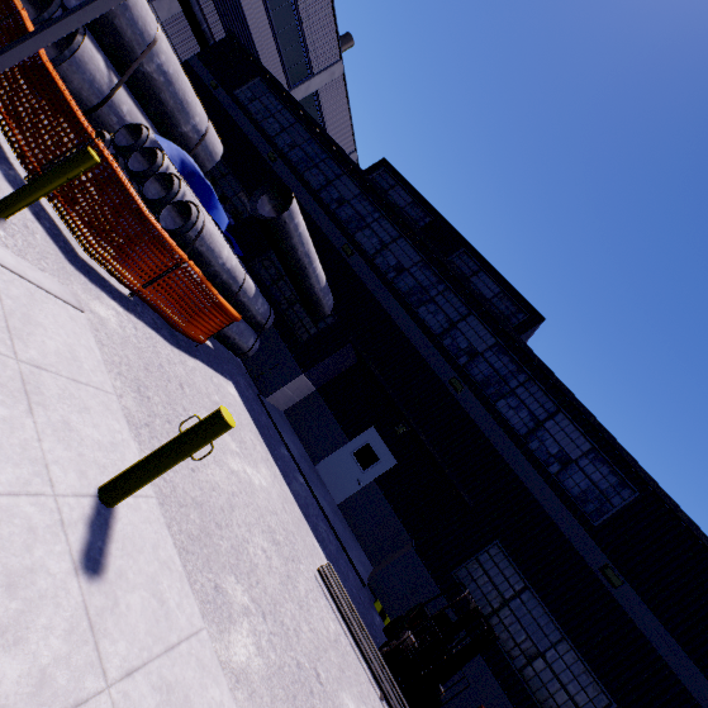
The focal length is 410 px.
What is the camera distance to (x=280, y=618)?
17.4 feet

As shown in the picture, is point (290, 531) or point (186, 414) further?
point (290, 531)

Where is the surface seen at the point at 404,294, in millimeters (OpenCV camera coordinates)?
(1716, -2076, 14018)

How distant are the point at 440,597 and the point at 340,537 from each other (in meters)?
2.94

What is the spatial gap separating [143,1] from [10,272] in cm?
1112

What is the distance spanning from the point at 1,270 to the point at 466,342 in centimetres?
1174

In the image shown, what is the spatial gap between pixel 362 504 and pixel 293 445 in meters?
3.15

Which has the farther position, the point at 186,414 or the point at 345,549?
the point at 345,549

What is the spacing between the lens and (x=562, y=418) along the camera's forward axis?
1206 cm

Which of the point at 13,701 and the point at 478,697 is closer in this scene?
the point at 13,701

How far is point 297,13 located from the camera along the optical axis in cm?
2366

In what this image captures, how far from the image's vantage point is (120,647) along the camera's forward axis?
2630mm

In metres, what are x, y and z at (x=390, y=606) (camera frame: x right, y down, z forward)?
(0.93, 6.59, 10.92)

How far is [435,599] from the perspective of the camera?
10.9 meters

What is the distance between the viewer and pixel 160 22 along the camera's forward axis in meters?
20.0

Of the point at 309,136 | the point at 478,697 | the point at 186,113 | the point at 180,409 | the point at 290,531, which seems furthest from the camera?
the point at 309,136

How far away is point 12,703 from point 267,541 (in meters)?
4.76

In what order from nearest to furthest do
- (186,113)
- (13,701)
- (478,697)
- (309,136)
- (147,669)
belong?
(13,701) → (147,669) → (478,697) → (186,113) → (309,136)

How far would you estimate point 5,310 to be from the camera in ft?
11.4

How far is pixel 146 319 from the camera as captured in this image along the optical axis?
7.30m

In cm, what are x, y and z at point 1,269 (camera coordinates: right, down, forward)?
(-346, -84, 378)

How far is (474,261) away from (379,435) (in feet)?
28.1

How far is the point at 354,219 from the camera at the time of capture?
15.3 metres
